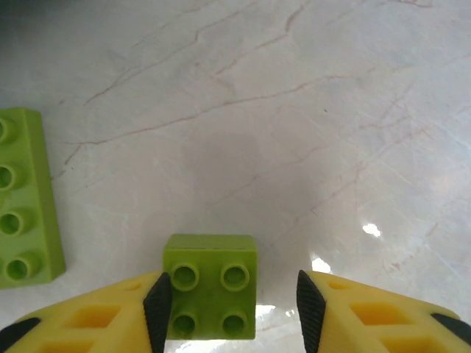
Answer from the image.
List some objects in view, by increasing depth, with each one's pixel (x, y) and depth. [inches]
1. green toy brick: [213, 278]; 3.8 in
2. green toy brick: [31, 253]; 4.0 in

